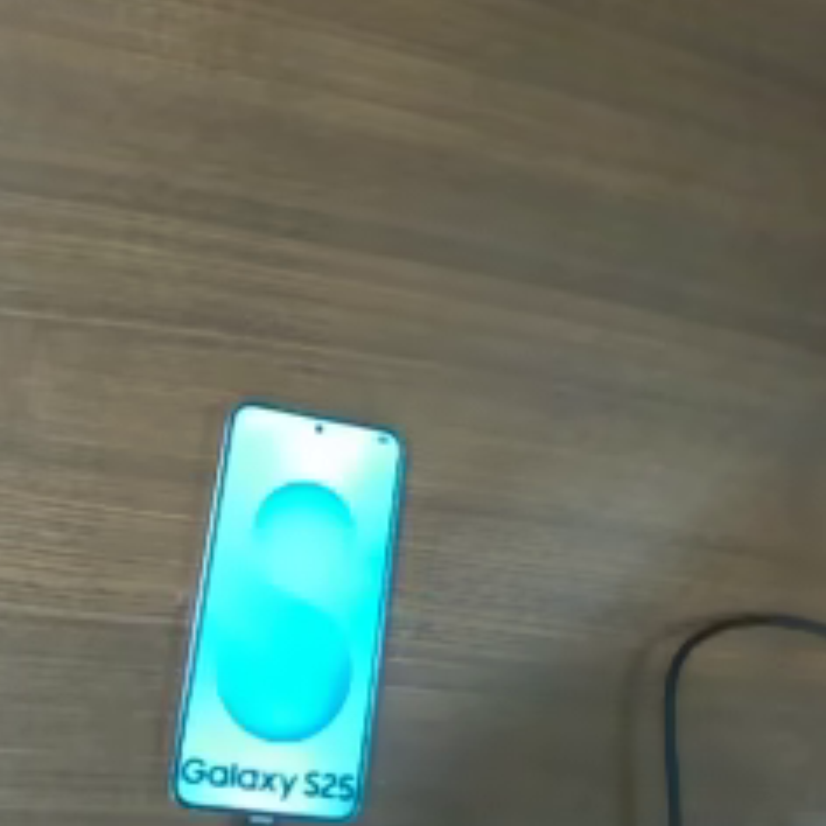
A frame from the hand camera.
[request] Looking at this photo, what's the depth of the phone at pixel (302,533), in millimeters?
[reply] 427 mm
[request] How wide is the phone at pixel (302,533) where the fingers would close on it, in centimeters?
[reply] 7.2 cm
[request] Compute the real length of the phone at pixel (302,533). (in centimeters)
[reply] 14.5 cm
